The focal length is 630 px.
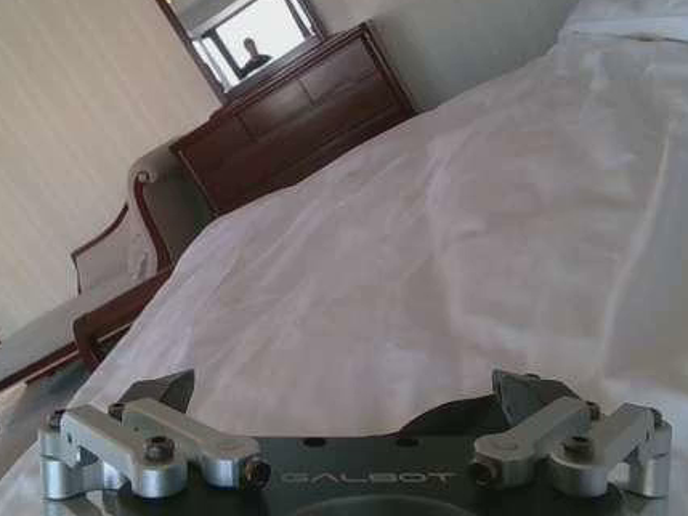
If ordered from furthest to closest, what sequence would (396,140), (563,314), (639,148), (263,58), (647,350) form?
(263,58)
(396,140)
(639,148)
(563,314)
(647,350)

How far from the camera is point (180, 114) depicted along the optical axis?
358.9cm

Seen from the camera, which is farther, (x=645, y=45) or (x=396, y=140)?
(x=396, y=140)

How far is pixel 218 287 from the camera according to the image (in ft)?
3.353

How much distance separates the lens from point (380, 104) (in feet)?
9.846

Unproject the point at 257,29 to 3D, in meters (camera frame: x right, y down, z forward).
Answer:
(-0.470, -1.240, 3.355)

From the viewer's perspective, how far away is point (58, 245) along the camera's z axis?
397.8 centimetres

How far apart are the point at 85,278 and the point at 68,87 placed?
1.176 metres

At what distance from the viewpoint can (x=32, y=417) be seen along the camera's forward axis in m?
3.476

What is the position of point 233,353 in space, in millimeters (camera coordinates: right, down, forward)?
(-131, 113, 744)

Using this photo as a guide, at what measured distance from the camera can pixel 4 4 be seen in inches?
135.05

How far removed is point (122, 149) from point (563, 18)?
8.404 feet

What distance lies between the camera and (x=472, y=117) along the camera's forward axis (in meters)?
1.159

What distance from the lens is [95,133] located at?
3.681 metres

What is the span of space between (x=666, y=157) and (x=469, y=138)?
41.3 cm

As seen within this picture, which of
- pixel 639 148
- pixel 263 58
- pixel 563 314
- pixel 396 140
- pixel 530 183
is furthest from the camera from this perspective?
pixel 263 58

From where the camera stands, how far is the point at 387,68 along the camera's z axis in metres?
2.939

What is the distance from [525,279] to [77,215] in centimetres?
382.3

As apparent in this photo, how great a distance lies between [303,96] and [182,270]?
1.796 metres

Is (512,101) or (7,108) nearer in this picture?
(512,101)

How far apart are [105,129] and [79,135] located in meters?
0.173

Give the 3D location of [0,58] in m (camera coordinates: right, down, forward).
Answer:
(-2.016, -1.174, 3.553)

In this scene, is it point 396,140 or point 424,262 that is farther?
point 396,140
